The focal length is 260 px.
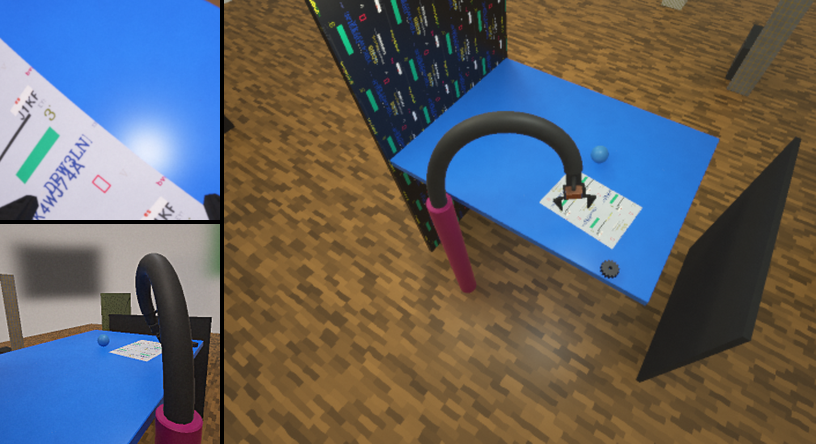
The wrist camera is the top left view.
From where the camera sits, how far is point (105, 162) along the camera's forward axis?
7.16 inches

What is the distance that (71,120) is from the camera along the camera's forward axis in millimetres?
190

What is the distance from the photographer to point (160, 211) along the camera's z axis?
0.17 m

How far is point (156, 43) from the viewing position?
0.18 m

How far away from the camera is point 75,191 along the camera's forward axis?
0.608 ft

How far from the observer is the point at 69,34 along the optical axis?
0.20 metres

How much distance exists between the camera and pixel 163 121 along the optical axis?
0.575 ft
